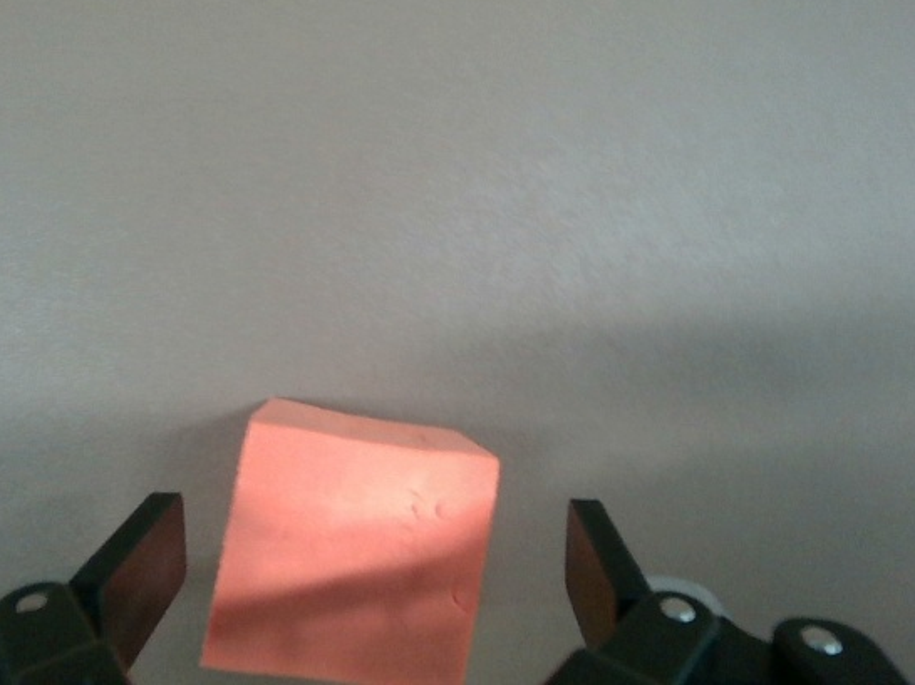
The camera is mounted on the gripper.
<question>How far left/right, up/down and in/out from the fingertips is the orange block? In mm, please. Number only. Use signs: + is right and down and forward.</question>
<answer>-3, -8, -14</answer>
